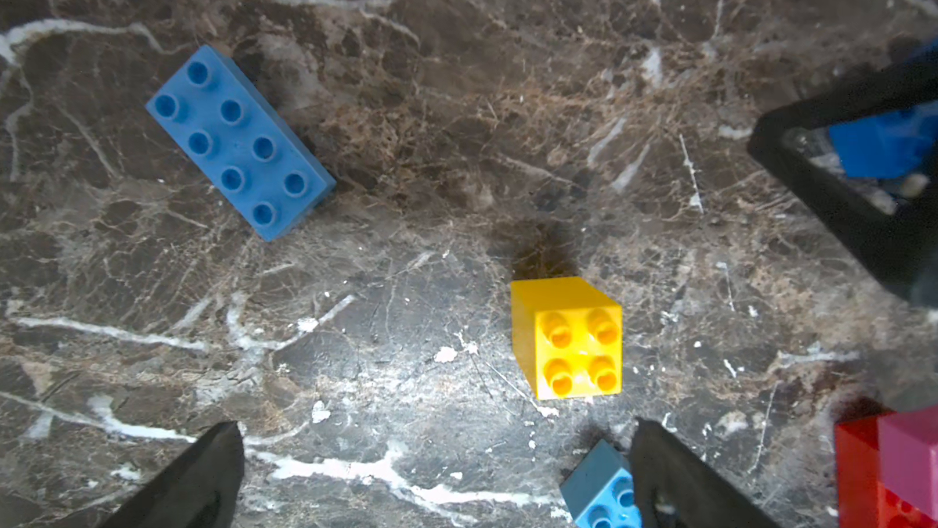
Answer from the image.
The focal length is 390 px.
Which way along the image's horizontal axis does the yellow brick at 565,318 need to go to meet the small blue brick at 209,104? Reply with left or right.

left

Hey, in this wrist-cam shot, is the small blue brick at 209,104 down or up from the yellow brick at 565,318?

up

